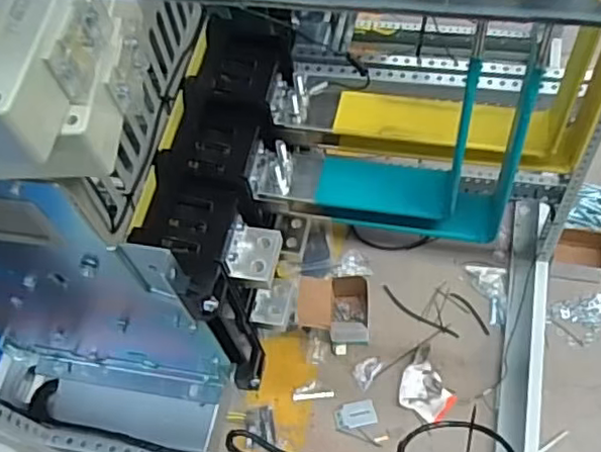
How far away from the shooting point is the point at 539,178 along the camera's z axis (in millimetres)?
1299

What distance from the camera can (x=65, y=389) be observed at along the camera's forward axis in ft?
2.76

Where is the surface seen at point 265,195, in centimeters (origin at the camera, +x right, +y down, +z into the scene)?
(-3.6, -3.0, 69.7)

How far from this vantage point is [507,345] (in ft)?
4.60

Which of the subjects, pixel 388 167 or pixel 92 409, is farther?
pixel 92 409

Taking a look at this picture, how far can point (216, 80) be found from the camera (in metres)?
0.71

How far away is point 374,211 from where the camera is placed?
0.68 meters

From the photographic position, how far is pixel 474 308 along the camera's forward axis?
1.47 m

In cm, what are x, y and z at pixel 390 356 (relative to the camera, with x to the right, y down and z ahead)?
(20.8, 30.2, 142.5)

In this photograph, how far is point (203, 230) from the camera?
64.5 centimetres

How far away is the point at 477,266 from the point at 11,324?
106.2cm

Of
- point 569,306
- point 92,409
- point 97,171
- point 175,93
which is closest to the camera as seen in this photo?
point 97,171

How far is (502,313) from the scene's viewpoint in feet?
4.73

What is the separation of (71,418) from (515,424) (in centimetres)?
88.6

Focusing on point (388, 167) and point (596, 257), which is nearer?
point (388, 167)

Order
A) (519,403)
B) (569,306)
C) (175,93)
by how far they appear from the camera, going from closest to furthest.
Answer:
(175,93) < (519,403) < (569,306)

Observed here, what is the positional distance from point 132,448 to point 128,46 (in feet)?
1.71

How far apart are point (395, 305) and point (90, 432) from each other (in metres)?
0.86

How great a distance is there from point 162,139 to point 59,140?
22.8cm

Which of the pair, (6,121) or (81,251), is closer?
(6,121)

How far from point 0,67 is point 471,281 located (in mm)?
1287

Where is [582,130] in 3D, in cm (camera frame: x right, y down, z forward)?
(29.7, -9.7, 67.0)

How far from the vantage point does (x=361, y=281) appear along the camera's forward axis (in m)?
1.46
